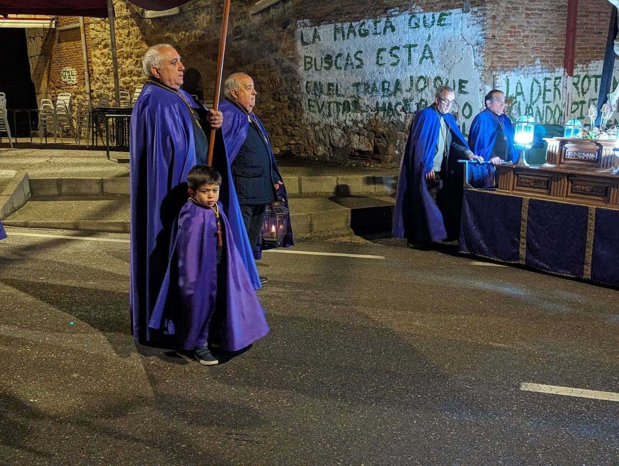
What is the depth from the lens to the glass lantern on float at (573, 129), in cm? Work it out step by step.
Edges: (563, 126), (582, 126)
True size across the line of sight ≈ 20.6 cm
Size in pixels = 582 - 563 = 19 px
Focal length ≈ 650 px
Distance from the camera = focal length × true size / size in pixels = 650 × 20.6 / 19 = 704.7 cm
